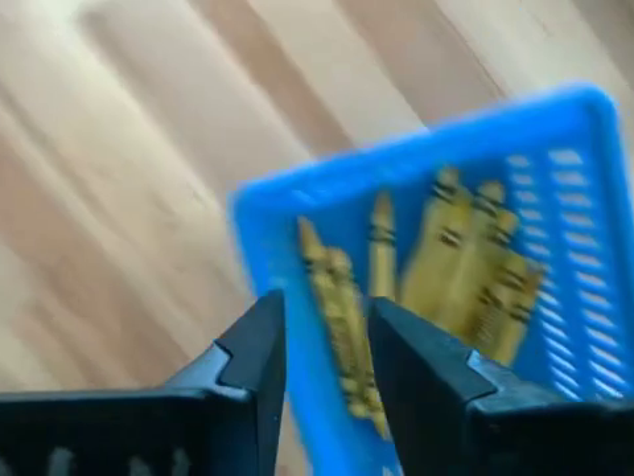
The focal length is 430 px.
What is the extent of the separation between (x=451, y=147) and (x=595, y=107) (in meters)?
0.04

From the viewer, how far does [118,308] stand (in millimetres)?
194

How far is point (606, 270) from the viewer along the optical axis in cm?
13.9

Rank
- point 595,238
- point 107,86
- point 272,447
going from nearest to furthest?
point 272,447, point 595,238, point 107,86

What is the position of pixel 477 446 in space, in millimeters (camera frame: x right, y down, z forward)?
(21, 28, 58)

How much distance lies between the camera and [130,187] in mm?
184

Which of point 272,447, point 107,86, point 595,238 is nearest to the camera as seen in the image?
point 272,447

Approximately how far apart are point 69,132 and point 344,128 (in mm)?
119

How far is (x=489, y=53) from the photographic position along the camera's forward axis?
0.568ft

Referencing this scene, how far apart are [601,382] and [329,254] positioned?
0.11 metres

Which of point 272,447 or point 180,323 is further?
point 180,323

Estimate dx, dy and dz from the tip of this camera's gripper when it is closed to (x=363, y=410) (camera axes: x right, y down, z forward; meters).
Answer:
(0.014, 0.055, 0.074)

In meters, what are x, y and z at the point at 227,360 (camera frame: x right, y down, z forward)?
(-0.014, 0.020, 0.068)

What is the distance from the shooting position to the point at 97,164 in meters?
0.18

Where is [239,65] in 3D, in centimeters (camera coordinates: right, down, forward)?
(-3.2, -7.1, 17.5)

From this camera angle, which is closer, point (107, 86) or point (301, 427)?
point (301, 427)

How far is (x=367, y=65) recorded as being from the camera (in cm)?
17.4

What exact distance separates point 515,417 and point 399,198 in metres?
0.13

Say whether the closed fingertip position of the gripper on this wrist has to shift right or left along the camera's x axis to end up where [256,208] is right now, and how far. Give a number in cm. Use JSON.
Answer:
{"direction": "left", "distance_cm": 2.4}

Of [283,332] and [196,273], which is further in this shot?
[196,273]

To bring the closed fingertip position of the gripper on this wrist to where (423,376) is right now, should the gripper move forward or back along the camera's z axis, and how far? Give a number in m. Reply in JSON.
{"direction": "back", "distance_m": 0.036}

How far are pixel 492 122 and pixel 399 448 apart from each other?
0.294 ft

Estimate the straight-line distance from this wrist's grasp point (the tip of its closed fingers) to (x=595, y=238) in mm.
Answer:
90

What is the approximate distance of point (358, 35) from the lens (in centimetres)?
17.2

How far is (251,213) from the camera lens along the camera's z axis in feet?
0.42

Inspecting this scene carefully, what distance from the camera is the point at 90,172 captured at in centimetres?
18.3

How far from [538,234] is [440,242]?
0.04m
